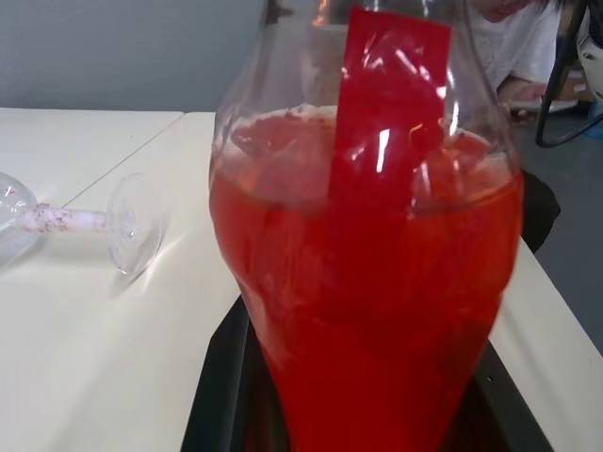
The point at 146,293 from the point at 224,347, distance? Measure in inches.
I get 8 inches.
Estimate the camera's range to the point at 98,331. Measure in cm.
It's 22 centimeters away.
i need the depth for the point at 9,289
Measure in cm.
It's 24 centimeters away.
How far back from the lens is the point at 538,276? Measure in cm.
25 centimeters, roughly.
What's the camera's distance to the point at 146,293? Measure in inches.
It's 10 inches away.
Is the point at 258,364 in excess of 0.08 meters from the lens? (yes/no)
no
